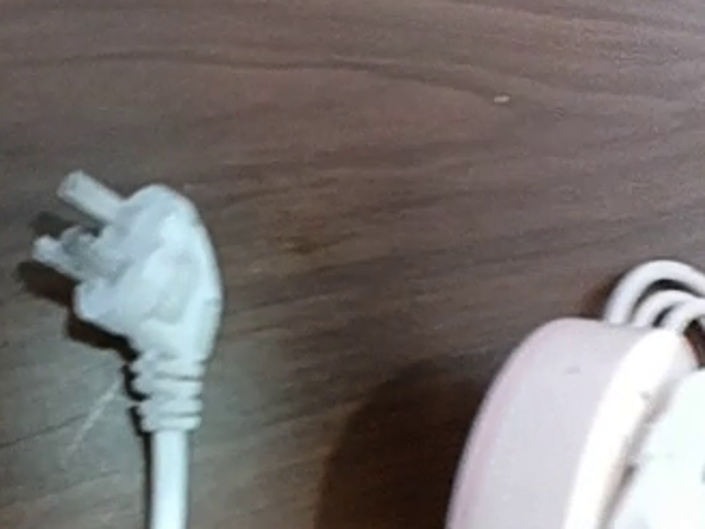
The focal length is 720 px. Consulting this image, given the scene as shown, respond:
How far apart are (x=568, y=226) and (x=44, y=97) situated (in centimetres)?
18.3

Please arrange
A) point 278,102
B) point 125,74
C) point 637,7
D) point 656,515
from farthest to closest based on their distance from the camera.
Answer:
point 637,7 → point 278,102 → point 125,74 → point 656,515

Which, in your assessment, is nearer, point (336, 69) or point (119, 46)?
point (119, 46)

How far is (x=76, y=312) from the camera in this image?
0.168 metres

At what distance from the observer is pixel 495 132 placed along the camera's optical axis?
25.4 cm

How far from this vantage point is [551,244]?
25.3 centimetres

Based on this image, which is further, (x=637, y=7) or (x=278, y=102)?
(x=637, y=7)

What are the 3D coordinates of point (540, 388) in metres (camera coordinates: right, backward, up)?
(0.041, -0.151, -0.026)

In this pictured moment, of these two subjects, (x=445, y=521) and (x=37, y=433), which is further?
(x=445, y=521)

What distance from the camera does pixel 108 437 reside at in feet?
0.536

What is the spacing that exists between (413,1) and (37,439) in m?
0.193

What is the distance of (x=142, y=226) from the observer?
154mm

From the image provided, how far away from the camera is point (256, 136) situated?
206 millimetres

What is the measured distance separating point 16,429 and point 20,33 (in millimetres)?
107

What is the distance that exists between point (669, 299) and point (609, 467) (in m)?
0.147

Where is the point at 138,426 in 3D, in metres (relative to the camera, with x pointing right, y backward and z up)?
(-0.052, -0.168, -0.039)

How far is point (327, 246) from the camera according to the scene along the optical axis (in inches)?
8.16

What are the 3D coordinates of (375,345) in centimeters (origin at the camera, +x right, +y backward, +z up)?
(0.6, -20.6, -2.3)

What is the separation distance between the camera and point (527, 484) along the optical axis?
139 millimetres

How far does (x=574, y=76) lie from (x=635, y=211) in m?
0.061

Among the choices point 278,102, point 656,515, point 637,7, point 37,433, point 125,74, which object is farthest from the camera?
point 637,7

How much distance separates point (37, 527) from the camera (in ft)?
0.489

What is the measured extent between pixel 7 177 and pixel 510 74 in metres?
0.183
